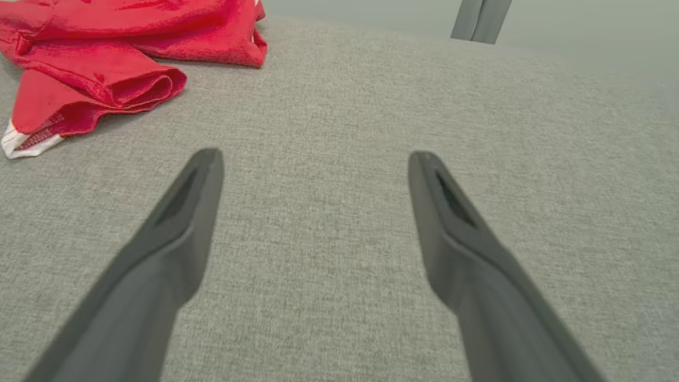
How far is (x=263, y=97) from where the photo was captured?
0.297m

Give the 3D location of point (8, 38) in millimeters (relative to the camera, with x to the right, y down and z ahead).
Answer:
(-219, -100, 275)

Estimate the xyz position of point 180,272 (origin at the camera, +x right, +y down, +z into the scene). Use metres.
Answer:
(-0.028, 0.014, 0.080)

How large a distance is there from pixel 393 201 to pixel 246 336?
10.2cm

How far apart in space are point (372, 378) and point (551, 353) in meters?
0.127

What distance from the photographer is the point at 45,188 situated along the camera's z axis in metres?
0.216

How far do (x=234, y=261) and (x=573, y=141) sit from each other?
0.235m

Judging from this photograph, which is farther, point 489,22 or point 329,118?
point 489,22

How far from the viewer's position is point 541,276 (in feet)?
0.745

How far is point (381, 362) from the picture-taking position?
0.187m

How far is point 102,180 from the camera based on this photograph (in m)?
0.224

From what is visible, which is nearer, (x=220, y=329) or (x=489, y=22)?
(x=220, y=329)

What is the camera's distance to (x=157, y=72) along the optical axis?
0.265 metres

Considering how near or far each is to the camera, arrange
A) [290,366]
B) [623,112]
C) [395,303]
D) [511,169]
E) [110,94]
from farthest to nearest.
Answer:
[623,112] → [511,169] → [110,94] → [395,303] → [290,366]

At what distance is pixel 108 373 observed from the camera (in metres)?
0.062

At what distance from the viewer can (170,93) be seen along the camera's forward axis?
0.280 meters

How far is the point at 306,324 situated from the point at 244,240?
0.048 metres

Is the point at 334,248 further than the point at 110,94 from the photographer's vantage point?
No

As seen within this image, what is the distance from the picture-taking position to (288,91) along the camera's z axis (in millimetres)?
306

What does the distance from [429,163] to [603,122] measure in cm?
29.6

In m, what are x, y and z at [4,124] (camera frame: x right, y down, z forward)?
(-0.193, -0.038, 0.245)

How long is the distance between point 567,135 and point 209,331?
25.9cm

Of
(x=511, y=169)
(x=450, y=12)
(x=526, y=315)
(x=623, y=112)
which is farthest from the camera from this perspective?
(x=450, y=12)
